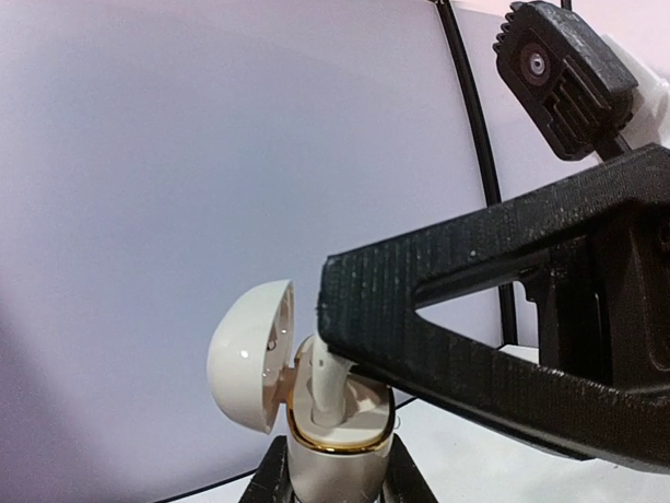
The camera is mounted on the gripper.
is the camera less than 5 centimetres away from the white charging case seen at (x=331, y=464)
No
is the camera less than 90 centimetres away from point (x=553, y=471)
Yes
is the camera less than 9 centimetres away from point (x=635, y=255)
Yes
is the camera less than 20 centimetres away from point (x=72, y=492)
No
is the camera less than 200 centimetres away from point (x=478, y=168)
Yes
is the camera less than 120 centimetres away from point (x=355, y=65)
Yes
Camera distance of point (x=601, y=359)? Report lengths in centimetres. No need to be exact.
7 centimetres
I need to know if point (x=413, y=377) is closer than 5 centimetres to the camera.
No
